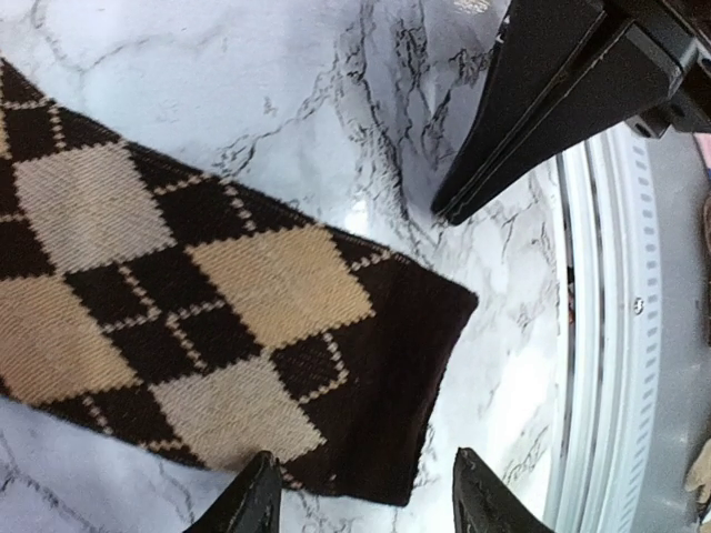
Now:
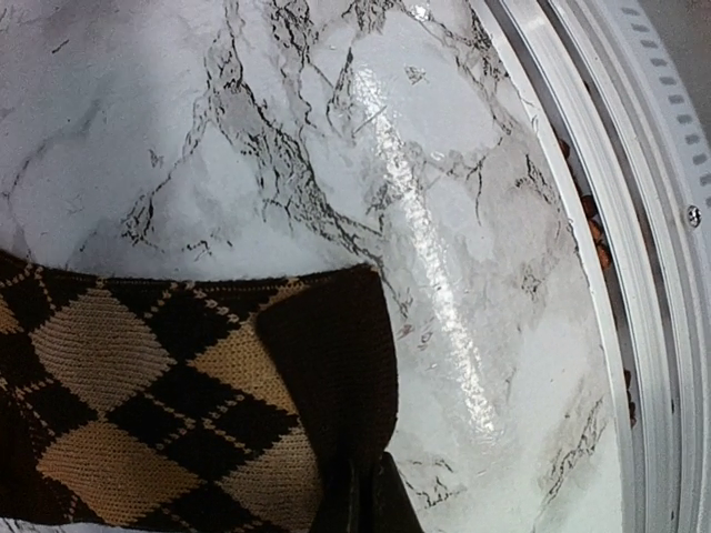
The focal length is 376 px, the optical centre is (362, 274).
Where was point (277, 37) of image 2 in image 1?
[398, 53]
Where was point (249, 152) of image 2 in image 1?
[356, 140]
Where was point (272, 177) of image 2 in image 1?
[369, 169]
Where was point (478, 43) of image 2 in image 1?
hidden
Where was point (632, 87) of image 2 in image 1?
[621, 195]
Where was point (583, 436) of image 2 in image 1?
[529, 454]
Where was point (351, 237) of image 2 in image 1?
[416, 241]
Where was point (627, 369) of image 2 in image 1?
[567, 411]
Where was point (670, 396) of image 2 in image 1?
[590, 443]
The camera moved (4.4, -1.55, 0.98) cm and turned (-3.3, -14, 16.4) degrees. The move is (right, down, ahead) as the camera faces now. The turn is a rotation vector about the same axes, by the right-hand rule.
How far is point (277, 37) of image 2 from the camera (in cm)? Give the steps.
In image 1: (398, 53)
Lens distortion: too large to triangulate
Depth ≈ 10.1 cm
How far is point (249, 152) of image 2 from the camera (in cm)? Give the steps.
In image 1: (356, 140)
Lens distortion: too large to triangulate
Depth ≈ 9.9 cm
